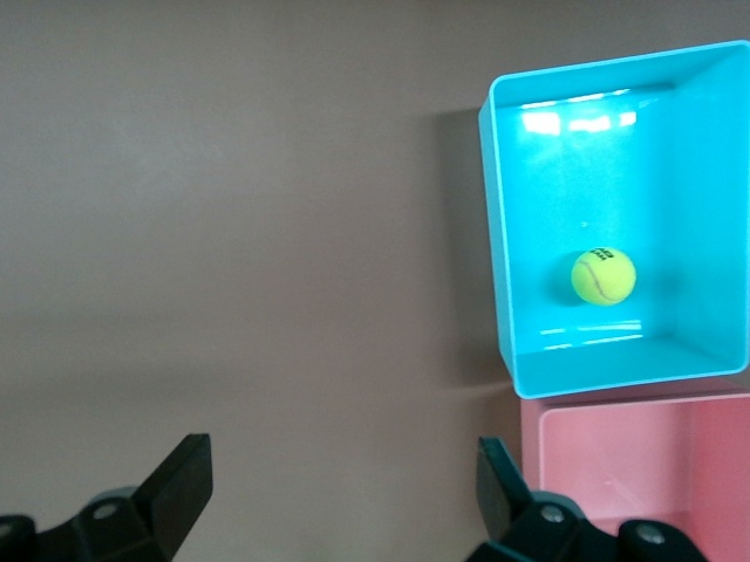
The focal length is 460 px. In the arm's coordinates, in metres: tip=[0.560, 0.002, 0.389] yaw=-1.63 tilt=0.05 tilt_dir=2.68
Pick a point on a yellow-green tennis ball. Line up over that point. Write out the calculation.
Yellow-green tennis ball: at (602, 275)
Where the gripper would land: (371, 280)
Gap right in the picture ≈ 0.249 m
Gap up in the picture ≈ 0.011 m
Picture right, in the arm's axes = (cos(yaw), sin(yaw)) = (cos(-1.63), sin(-1.63)) = (-0.059, -0.998)
Picture up, in the arm's axes = (-sin(yaw), cos(yaw)) = (0.998, -0.059)
Move = gap right · picture right + gap up · picture up = 0.249 · (-0.059, -0.998) + 0.011 · (0.998, -0.059) = (-0.004, -0.249) m
Target = tip + move = (0.560, 0.002) + (-0.004, -0.249) = (0.556, -0.247) m
Distance to move = √((-0.004)² + (-0.249)²) = 0.249 m
Lined up already (within 0.02 m)? 0.249 ≥ 0.02, so no
